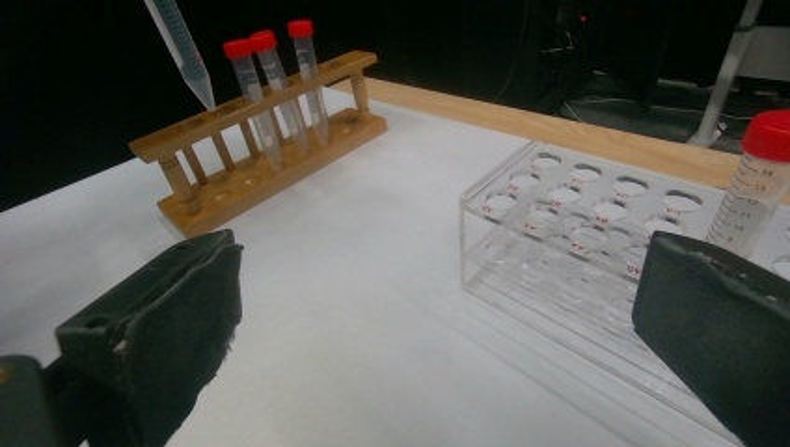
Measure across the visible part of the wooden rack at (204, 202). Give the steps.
True size ≈ 8.3 cm
Opposite edges: (253, 103), (288, 187)
Size in pixels = √((288 − 253)² + (187 − 103)²) = 91 px
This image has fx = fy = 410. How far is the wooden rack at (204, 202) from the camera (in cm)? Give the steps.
Depth = focal length × true size ÷ size in pixels = 410 × 8.3 ÷ 91 = 37.4 cm
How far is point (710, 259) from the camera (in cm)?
7.3
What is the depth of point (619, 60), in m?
1.635
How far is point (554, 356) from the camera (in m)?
0.218
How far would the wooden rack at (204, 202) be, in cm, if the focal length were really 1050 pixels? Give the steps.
Depth = focal length × true size ÷ size in pixels = 1050 × 8.3 ÷ 91 = 95.8 cm
